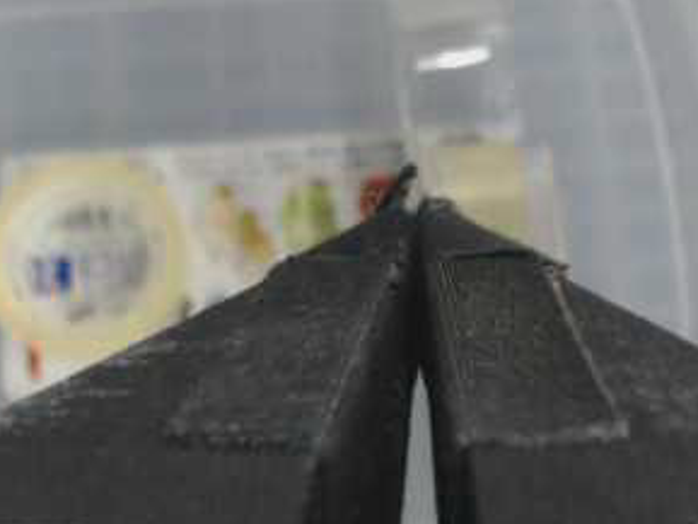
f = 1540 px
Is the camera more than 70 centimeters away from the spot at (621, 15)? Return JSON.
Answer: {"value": false}
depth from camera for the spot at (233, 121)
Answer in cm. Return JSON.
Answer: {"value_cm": 34.8}
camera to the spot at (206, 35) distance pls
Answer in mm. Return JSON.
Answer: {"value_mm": 356}
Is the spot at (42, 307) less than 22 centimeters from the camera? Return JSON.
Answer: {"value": false}
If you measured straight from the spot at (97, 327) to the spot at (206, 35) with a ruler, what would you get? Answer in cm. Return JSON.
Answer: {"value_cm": 7.3}
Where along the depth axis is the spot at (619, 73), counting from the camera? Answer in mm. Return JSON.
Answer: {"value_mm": 355}
